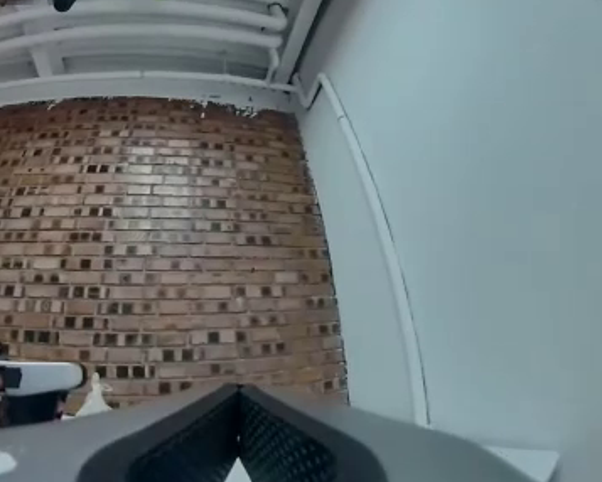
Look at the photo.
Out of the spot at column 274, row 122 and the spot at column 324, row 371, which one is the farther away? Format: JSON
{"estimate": "spot at column 274, row 122"}

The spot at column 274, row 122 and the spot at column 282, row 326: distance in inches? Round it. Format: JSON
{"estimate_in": 48}

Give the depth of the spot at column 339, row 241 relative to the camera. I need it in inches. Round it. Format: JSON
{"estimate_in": 47}

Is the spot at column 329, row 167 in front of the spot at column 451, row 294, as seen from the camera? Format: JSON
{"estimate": false}

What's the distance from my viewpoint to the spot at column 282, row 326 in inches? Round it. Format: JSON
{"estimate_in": 41}

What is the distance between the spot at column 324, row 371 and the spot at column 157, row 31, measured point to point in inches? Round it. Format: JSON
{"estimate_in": 75}

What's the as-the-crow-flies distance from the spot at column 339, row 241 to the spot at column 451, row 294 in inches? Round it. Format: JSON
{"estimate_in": 23}

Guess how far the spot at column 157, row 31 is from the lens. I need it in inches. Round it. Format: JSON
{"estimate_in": 40}

